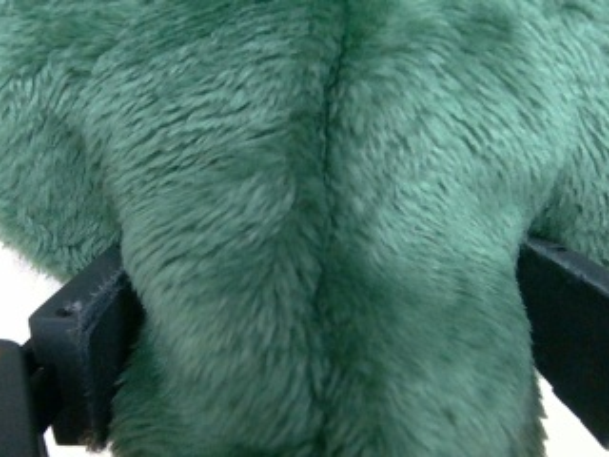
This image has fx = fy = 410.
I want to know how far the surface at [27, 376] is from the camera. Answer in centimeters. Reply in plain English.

The surface at [27, 376] lies at roughly 5.9 centimeters from the camera.

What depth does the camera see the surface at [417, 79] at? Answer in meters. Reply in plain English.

The surface at [417, 79] is at a depth of 0.066 meters.

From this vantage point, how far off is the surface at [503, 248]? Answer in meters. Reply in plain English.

The surface at [503, 248] has a depth from the camera of 0.073 meters.

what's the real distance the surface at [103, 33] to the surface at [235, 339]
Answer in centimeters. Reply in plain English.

Taking depth into account, the surface at [103, 33] and the surface at [235, 339] are 5.6 centimeters apart.

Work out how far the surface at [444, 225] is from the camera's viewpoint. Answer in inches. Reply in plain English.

Relative to the camera, the surface at [444, 225] sits at a depth of 2.7 inches.

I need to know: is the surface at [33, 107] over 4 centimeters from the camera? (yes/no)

Yes

